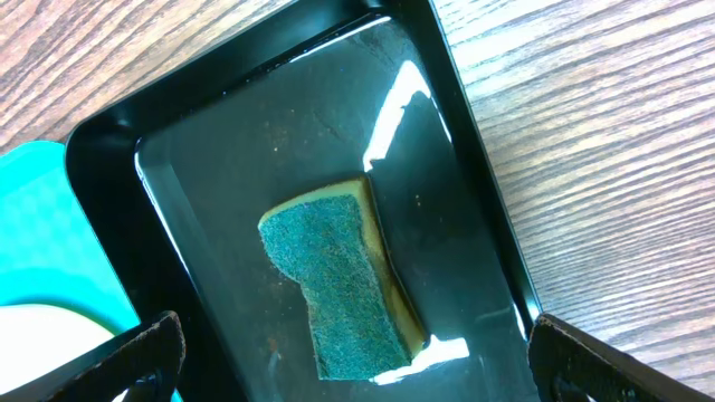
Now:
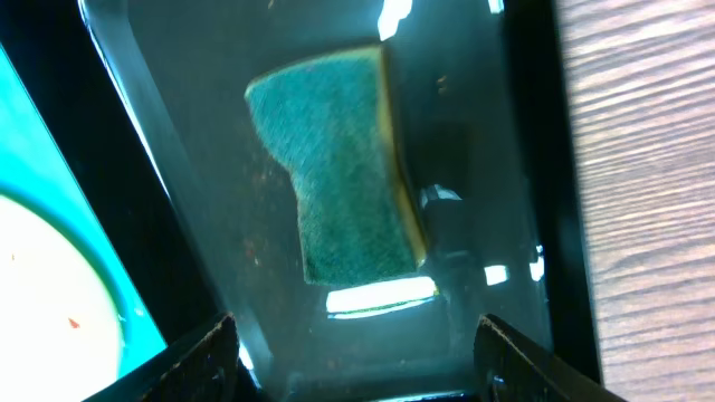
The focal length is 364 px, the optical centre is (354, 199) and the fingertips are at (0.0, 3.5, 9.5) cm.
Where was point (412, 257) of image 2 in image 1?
[407, 351]
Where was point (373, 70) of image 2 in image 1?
[356, 202]
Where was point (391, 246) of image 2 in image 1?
[388, 343]
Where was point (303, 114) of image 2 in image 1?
[303, 241]
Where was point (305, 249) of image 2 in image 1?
[317, 348]
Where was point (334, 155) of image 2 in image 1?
[331, 271]
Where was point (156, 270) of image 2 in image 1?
[193, 369]
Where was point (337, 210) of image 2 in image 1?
[338, 315]
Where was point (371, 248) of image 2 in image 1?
[371, 346]
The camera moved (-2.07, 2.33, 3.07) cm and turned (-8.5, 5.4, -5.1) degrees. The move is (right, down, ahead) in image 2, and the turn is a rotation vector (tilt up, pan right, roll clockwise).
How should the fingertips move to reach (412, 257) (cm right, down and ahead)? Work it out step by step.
Match in image 1: (407, 351)
Lens distortion: small
Without the rotation = (407, 351) rotated by (8.5, -5.4, 5.1) degrees = (360, 292)
Disparity in x = 360 − 412 = -52 px
Pixels from centre = 360 − 354 = 6 px
Depth = (focal length × move right − pixels from centre × move ahead) / disparity = (364 × (-2.07) − 6 × 3.07) / (-52) = (-753.48 − 18.42) / (-52) = -771.9 / (-52) = 14.8 cm
Right of the camera = (x − centre x) × depth / focal length = (412 − 354) × 14.8 / 364 = 2.4 cm
Down from the camera = (y − centre y) × depth / focal length = (257 − 199) × 14.8 / 364 = 2.4 cm
Offset = (right, down, depth) − fingertips = (2.4, 2.4, 14.8) − (0.0, 3.5, 9.5) = (2.4, -1.1, 5.3) cm
Between the fingers? no
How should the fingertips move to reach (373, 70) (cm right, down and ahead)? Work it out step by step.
Match in image 1: (356, 202)
Lens distortion: small
Without the rotation = (356, 202) rotated by (8.5, -5.4, 5.1) degrees = (324, 146)
Disparity in y = 146 − 70 = 76 px
Pixels from centre = 146 − 199 = -53 px
Depth = (focal length × move down − pixels from centre × move ahead) / disparity = (364 × 2.33 − (-53) × 3.07) / 76 = (848.12 − (-162.71)) / 76 = 1010.83 / 76 = 13.3 cm
Right of the camera = (x − centre x) × depth / focal length = (373 − 354) × 13.3 / 364 = 0.7 cm
Down from the camera = (y − centre y) × depth / focal length = (70 − 199) × 13.3 / 364 = -4.7 cm
Offset = (right, down, depth) − fingertips = (0.7, -4.7, 13.3) − (0.0, 3.5, 9.5) = (0.7, -8.2, 3.8) cm
Between the fingers? no
